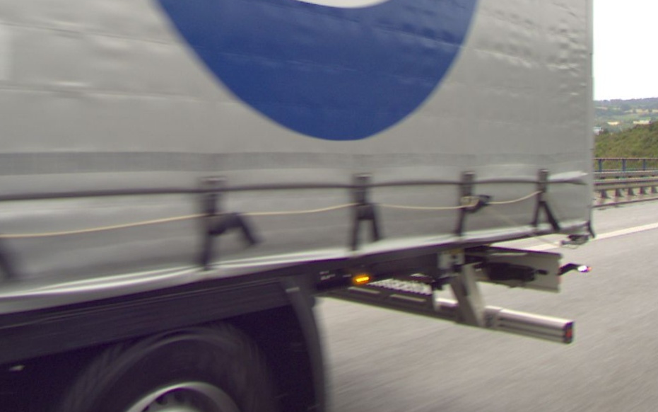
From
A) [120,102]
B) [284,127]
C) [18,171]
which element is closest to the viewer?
[18,171]

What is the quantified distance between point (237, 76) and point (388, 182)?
37.1 inches

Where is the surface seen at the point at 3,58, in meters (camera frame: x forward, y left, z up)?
(1.52, 0.76, 0.33)

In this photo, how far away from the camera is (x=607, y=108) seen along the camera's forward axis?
14.4ft

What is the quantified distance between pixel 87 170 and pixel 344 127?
1010 mm

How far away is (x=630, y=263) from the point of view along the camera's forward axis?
10.5 m

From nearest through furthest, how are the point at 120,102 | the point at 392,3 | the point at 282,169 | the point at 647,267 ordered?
the point at 120,102, the point at 282,169, the point at 392,3, the point at 647,267

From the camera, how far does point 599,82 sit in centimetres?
423

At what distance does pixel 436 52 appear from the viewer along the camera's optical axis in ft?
9.50

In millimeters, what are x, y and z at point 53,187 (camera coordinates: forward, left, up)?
(1619, 667, 39)

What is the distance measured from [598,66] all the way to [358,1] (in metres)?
2.38

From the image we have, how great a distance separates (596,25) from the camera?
13.7 feet

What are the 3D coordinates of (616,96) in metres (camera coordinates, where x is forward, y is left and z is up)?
(4.22, -1.55, 0.59)

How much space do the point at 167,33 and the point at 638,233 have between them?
45.9 ft

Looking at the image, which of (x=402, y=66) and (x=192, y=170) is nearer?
(x=192, y=170)

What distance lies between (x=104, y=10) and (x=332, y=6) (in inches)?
34.9

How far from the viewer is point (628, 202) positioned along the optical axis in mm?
23415

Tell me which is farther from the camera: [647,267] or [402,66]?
[647,267]

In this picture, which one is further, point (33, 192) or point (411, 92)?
point (411, 92)

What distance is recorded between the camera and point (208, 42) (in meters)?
2.02

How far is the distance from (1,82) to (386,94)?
151 centimetres

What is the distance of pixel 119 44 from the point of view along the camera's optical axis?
65.6 inches

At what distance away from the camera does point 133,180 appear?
6.11 ft
